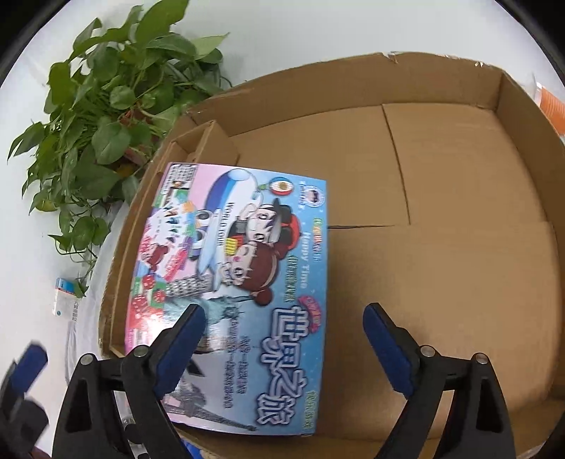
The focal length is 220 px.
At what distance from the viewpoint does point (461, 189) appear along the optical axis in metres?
0.131

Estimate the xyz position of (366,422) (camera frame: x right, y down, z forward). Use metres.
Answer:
(0.057, 0.122, 0.103)

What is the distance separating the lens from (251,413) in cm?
8.6

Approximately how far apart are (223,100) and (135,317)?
10.93 inches

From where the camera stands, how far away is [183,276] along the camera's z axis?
0.110 meters

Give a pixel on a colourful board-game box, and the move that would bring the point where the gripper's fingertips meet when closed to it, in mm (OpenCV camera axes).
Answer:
(240, 282), offset (-23, -16, -19)

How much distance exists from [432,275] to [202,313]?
0.145 m

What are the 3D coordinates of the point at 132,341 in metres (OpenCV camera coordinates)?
(-0.087, 0.058, 0.095)

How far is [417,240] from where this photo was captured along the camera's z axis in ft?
0.449

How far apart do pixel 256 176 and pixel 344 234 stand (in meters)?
0.079

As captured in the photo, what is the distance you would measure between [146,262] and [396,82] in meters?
0.296

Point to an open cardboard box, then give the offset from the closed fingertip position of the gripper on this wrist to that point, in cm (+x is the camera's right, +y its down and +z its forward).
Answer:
(441,275), offset (10.7, -1.4, -0.9)

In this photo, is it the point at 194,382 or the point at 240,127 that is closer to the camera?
the point at 194,382

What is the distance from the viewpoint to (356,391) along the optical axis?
116 millimetres

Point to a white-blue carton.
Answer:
(65, 296)

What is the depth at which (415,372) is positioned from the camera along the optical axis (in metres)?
0.054

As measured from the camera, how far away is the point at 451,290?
11.3 centimetres

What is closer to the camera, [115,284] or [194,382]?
[194,382]

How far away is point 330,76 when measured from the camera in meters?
0.198

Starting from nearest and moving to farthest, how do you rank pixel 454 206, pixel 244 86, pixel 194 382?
1. pixel 194 382
2. pixel 454 206
3. pixel 244 86
